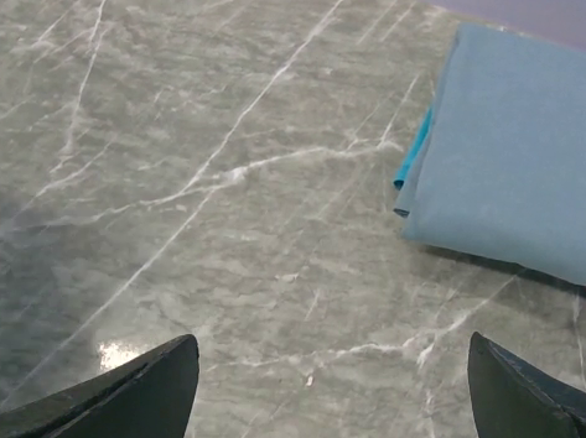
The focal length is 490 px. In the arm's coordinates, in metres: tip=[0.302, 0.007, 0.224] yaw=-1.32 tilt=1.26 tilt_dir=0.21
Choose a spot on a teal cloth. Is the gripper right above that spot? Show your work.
Teal cloth: pixel (579, 166)
Where the gripper would land: (305, 424)
Gap right in the image ≈ 0.187 m
Gap up in the image ≈ 0.173 m
Image right, in the arm's axes = (cos(yaw), sin(yaw)) = (cos(-1.32), sin(-1.32)) = (0.248, -0.969)
Image up, in the arm's axes = (-sin(yaw), cos(yaw)) = (0.969, 0.248)
Move = gap right × image right + gap up × image up = 0.187 × (0.248, -0.969) + 0.173 × (0.969, 0.248) = (0.214, -0.138) m
Target = tip + move = (0.302, 0.007) + (0.214, -0.138) = (0.516, -0.131) m
Distance to move = √(0.214² + (-0.138)²) = 0.255 m
Lined up (within 0.02 m)? 0.255 ≥ 0.02, so no
